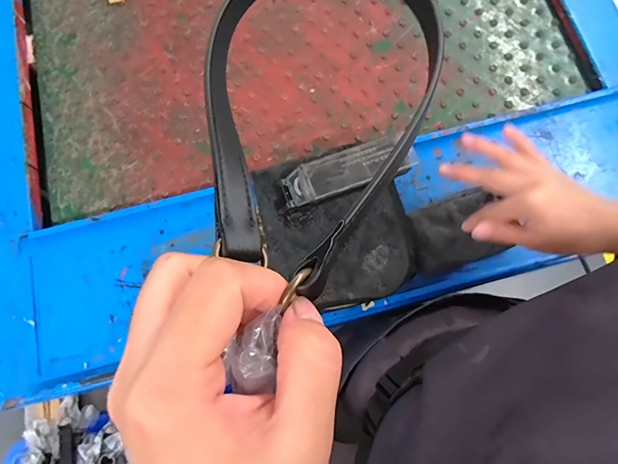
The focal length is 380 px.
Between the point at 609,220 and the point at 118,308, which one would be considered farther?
the point at 118,308

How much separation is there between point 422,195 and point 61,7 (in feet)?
2.094

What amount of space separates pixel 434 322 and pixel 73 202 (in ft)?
1.609

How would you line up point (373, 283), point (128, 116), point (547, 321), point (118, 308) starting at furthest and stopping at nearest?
point (128, 116) > point (118, 308) > point (373, 283) > point (547, 321)

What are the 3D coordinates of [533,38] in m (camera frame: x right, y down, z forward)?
(0.339, -0.290, 0.569)

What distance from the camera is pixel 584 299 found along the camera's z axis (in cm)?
22.9

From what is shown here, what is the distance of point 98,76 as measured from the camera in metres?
0.594

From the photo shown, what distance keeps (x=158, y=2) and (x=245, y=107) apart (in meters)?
0.239

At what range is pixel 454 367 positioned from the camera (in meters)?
0.245

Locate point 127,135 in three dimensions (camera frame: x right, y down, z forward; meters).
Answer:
(-0.257, -0.136, 0.551)

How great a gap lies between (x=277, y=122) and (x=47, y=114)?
0.336m

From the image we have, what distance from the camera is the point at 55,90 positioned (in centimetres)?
57.9

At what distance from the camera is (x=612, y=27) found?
0.565 metres

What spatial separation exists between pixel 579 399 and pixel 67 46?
751mm

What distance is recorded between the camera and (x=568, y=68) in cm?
55.4

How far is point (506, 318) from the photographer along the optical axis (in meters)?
0.253

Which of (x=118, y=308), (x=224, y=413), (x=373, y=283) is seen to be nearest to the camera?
(x=224, y=413)

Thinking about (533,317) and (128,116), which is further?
(128,116)

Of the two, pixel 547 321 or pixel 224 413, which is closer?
pixel 224 413

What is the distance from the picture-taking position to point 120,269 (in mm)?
482

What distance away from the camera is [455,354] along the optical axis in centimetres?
25.6

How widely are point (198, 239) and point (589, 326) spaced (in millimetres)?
416

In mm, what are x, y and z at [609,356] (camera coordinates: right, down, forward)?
(157, 65, 193)
